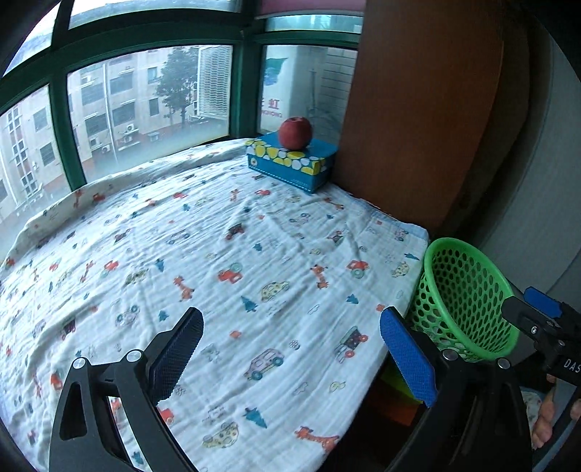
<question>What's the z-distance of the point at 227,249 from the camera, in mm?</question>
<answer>It's 381mm away.</answer>
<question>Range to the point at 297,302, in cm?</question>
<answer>Estimated at 31.8cm.</answer>
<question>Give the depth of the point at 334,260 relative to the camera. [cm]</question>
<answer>Maybe 38.1cm.</answer>
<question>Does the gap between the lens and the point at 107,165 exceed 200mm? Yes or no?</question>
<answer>Yes</answer>
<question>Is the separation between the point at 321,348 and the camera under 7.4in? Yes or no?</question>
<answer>No</answer>
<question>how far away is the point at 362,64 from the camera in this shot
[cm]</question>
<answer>About 33.5cm from the camera.</answer>
